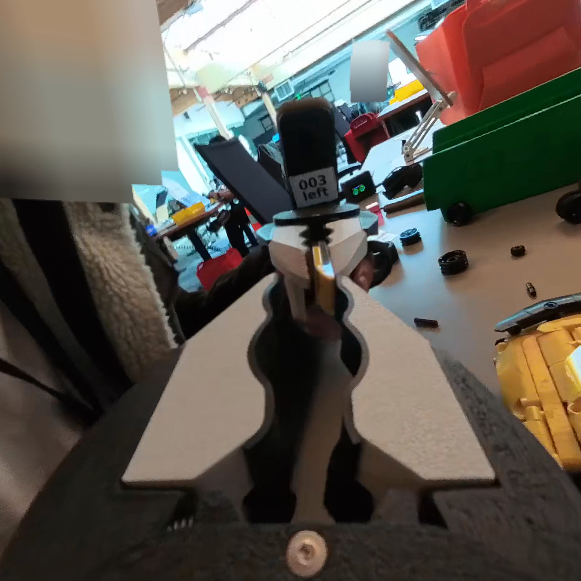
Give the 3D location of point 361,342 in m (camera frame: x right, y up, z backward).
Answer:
(0.020, -0.015, -0.095)

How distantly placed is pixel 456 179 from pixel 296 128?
29.9 centimetres

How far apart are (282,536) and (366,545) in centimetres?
1.2

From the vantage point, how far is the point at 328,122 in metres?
0.276

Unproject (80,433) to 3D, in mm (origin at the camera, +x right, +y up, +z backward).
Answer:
(-162, -112, -274)

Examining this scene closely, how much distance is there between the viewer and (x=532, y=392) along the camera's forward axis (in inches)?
6.29

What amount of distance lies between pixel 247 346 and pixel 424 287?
337mm

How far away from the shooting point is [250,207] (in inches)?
44.64

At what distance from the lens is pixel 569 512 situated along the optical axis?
52mm

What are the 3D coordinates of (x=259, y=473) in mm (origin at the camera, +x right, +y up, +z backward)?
(-6, -39, -71)

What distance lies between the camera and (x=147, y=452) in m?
0.068

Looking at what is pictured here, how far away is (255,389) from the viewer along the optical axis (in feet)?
0.265

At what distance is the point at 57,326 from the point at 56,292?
0.084 feet

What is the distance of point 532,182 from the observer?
17.60 inches

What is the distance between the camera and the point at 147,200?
5118 mm

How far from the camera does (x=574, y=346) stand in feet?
0.550
